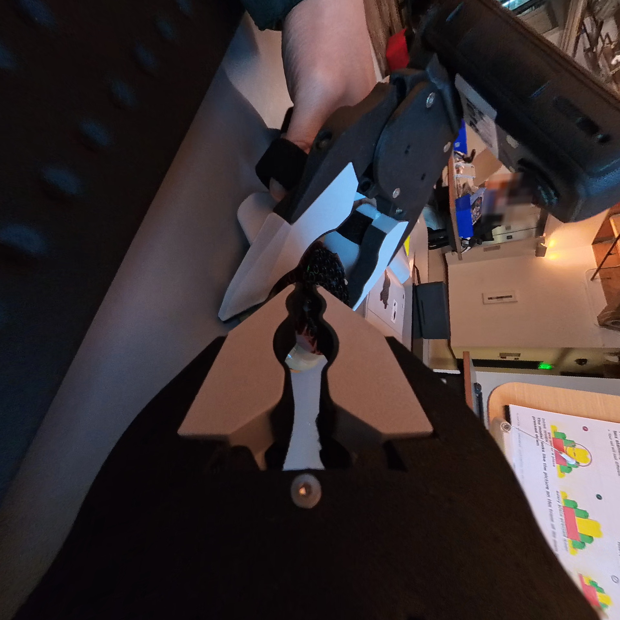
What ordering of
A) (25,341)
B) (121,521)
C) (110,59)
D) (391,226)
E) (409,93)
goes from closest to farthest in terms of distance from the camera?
1. (121,521)
2. (25,341)
3. (110,59)
4. (409,93)
5. (391,226)

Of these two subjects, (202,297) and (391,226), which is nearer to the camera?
(202,297)

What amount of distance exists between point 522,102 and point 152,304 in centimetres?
16.9

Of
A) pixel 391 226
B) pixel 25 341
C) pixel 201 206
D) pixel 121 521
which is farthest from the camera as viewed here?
pixel 391 226

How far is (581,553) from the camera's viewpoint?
0.336 meters

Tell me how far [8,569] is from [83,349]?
6.5cm

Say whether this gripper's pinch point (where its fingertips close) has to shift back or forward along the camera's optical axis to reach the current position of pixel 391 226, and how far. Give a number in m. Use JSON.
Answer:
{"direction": "forward", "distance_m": 0.027}

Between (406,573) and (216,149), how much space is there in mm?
188

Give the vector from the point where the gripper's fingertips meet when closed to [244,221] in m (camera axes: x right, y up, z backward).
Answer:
(-0.036, 0.038, 0.003)

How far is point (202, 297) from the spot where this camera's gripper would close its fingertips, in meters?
0.058

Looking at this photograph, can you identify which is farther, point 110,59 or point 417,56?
point 417,56

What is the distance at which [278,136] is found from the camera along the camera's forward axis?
0.668 feet

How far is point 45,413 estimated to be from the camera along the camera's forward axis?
3.01 inches

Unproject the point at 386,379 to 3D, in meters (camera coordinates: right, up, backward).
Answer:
(0.023, -0.021, -0.078)

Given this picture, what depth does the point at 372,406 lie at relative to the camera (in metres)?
0.071

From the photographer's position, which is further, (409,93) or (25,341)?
(409,93)

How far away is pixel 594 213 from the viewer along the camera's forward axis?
9.9 cm

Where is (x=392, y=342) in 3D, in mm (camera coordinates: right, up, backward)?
(30, -12, -93)

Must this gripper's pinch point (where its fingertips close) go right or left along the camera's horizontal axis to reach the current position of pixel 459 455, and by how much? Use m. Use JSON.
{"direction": "right", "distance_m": 0.036}

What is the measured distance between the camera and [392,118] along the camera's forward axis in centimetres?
11.6

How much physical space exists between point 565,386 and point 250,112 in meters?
4.806

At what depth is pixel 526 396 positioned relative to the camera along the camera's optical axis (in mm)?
421

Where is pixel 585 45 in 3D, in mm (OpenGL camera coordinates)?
(4725, 4526, -4454)

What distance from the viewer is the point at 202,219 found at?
0.141 meters

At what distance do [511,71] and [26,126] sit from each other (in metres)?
0.163

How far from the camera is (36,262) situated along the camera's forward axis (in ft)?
0.237

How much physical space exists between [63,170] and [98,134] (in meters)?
0.018
